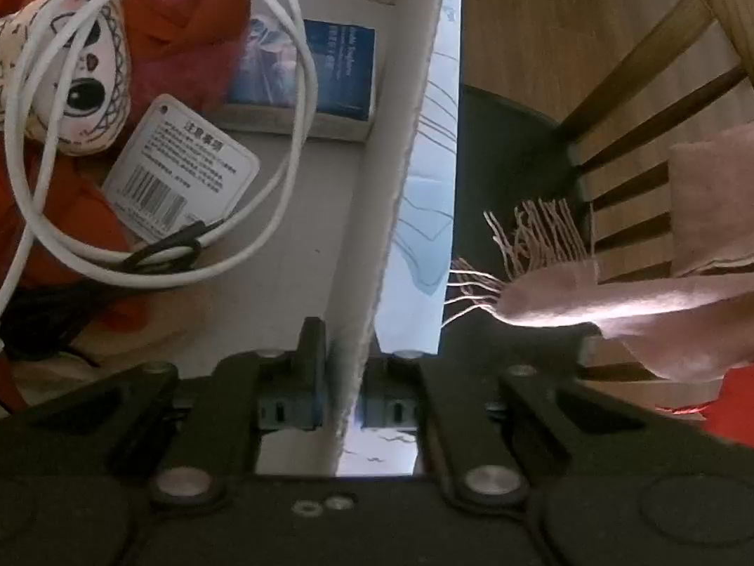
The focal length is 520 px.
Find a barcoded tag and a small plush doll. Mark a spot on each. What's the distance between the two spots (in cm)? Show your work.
Barcoded tag: at (182, 170), depth ≈ 15.6 cm
Small plush doll: at (96, 114), depth ≈ 12.9 cm
Gap across the image ≈ 2.2 cm
Depth gap = 15.6 − 12.9 = 2.7 cm
Distance = √(gap across the image² + depth gap²) = √(2.2² + 2.7²) = 3.5 cm
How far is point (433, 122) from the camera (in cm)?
25.1
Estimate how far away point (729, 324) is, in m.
0.318
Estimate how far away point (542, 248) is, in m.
0.552
